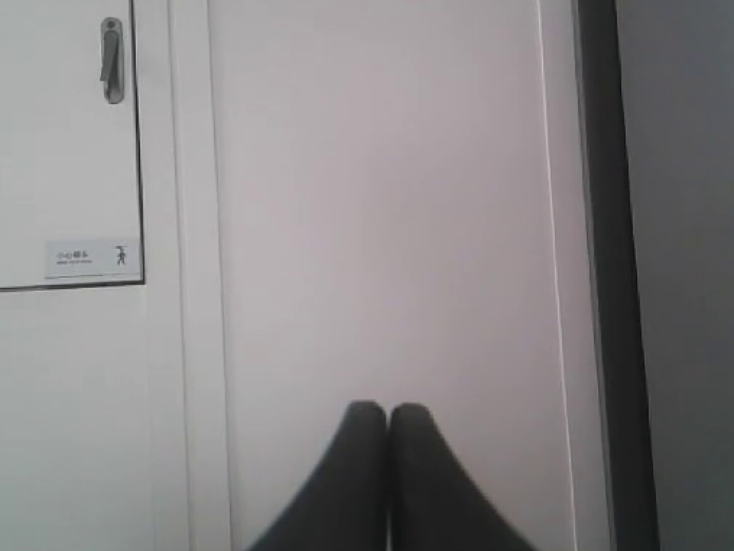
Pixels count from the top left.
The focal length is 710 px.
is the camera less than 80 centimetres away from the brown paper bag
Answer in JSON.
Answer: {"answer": null}
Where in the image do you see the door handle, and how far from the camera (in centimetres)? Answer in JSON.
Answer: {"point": [113, 58], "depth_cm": 110.1}
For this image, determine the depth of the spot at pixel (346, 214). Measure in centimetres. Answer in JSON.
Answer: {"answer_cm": 113.4}
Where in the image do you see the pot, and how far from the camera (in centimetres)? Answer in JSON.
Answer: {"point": null, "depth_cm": null}
